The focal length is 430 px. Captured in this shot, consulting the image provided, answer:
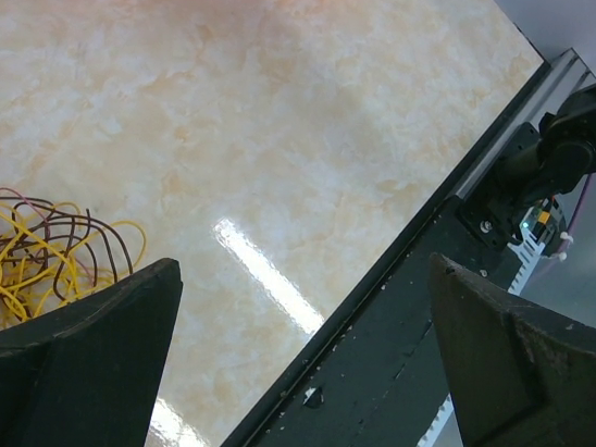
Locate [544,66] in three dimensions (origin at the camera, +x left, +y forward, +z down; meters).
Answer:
(-0.375, 0.633, -0.238)

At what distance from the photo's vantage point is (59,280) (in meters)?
0.30

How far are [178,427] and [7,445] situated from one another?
0.27 metres

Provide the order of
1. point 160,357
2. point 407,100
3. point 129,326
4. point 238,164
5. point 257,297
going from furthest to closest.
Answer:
point 407,100, point 238,164, point 257,297, point 160,357, point 129,326

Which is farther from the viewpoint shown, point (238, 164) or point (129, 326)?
point (238, 164)

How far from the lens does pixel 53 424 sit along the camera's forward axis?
0.08 m

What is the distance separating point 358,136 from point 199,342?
0.848ft

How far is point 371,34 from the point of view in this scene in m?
0.49

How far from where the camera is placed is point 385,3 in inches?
20.45

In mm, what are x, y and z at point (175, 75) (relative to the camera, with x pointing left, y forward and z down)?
(112, 383, -135)

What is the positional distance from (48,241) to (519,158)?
463 millimetres

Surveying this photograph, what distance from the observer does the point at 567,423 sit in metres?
0.07

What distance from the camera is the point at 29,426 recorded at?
0.229 ft

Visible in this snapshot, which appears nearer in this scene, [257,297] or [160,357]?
[160,357]

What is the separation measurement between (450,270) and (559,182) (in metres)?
0.37

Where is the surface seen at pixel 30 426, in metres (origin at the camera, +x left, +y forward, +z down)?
(0.044, 0.070, 0.033)

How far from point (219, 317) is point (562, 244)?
1.413 feet

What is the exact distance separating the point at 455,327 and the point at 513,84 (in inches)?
22.41

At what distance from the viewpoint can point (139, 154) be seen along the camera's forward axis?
0.35m

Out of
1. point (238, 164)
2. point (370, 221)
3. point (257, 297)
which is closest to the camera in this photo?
point (257, 297)

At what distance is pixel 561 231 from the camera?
0.53 metres

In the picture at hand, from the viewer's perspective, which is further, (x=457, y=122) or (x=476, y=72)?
(x=476, y=72)

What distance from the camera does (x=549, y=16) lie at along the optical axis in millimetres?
648
